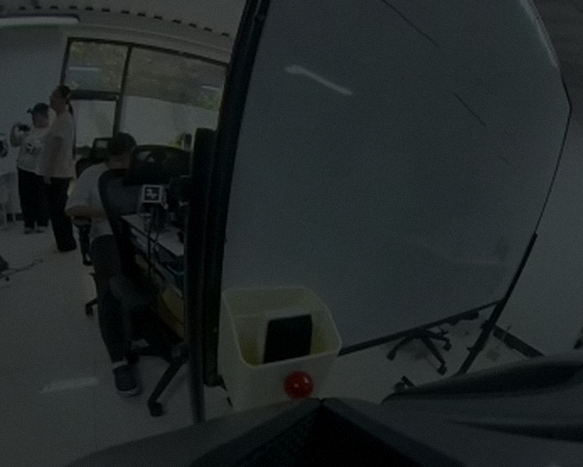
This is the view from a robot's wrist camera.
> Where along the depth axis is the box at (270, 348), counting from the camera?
~247 mm
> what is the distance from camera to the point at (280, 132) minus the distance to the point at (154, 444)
~205 mm
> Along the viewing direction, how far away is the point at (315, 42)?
~237 mm
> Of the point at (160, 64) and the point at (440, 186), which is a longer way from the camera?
The point at (160, 64)
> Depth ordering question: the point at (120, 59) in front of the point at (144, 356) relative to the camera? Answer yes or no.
No
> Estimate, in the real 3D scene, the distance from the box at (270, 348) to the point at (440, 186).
~377 mm
